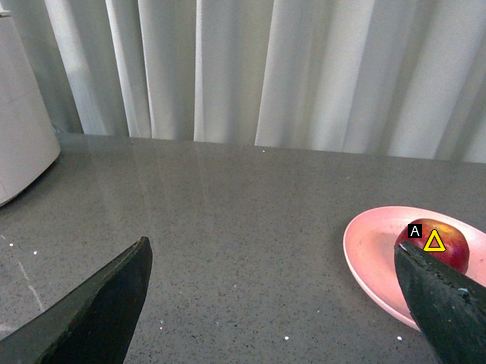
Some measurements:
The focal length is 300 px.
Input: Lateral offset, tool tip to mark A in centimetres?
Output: 22.1cm right
